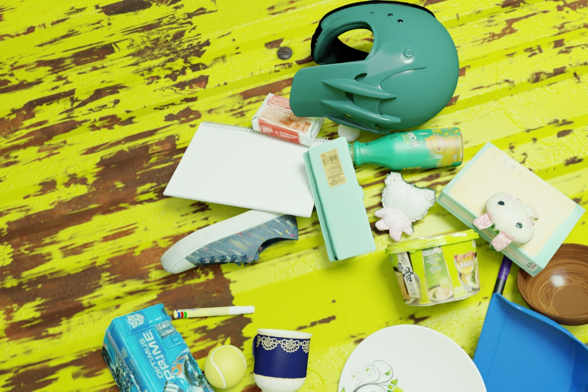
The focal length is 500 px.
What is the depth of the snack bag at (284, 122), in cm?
89.1
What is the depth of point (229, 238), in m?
0.786
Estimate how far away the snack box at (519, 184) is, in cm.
81.1
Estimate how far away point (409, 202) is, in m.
0.827
